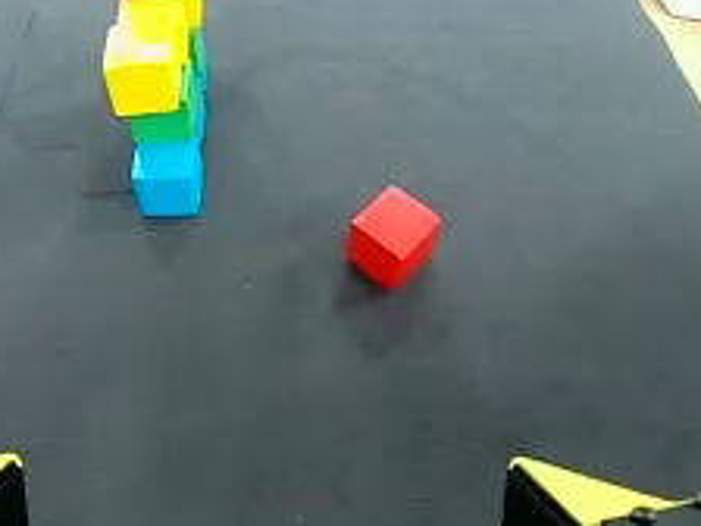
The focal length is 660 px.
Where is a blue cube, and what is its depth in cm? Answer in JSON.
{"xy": [164, 167], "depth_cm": 31.8}
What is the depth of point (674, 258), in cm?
30.6
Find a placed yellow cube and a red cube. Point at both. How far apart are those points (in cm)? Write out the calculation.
Placed yellow cube: pixel (145, 73), depth ≈ 28.1 cm
Red cube: pixel (395, 236), depth ≈ 29.2 cm
Difference across the image ≈ 13.2 cm
Depth difference = 29.2 - 28.1 = 1.1 cm
Straight-line distance = √(difference across the image² + depth difference²) = √(13.2² + 1.1²) = 13.2 cm
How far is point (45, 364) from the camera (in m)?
0.291
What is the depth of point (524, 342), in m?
0.286
